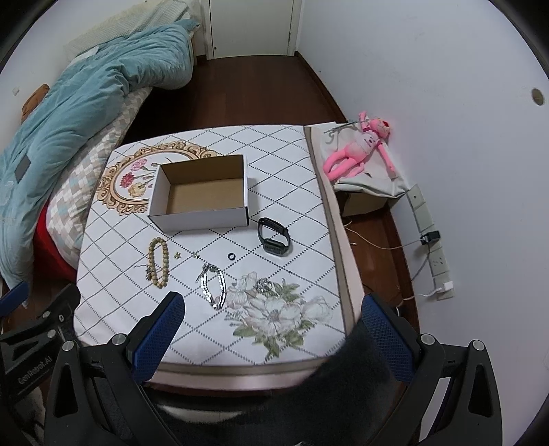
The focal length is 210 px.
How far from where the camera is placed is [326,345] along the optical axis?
316 mm

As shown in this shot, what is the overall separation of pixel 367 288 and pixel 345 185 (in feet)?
1.402

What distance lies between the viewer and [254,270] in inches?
14.33

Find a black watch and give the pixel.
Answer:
(275, 237)

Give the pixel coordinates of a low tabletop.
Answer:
(292, 165)

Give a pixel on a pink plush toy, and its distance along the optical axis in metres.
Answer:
[360,148], 0.768 metres

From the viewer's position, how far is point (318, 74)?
51.45 inches

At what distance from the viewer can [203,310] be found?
0.330m

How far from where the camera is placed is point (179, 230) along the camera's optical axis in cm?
38.4

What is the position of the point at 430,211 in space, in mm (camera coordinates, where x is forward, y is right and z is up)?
(595, 561, 72)

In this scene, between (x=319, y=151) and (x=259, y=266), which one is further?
(x=319, y=151)

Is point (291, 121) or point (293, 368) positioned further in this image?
point (291, 121)

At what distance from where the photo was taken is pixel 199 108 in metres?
1.187

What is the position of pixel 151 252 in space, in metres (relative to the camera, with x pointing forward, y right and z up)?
(0.357, -0.230, -0.039)

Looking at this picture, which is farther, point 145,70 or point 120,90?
point 145,70

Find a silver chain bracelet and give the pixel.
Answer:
(216,286)

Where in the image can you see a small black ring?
(232,256)

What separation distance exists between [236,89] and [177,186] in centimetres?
129.6

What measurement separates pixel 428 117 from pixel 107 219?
987 millimetres

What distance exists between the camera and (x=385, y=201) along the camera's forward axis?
829mm

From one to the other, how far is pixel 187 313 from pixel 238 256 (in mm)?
137

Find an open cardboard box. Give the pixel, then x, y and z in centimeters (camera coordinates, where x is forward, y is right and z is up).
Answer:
[202,196], at (41.5, -14.1, 7.4)

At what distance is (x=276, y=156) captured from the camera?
46.9 centimetres
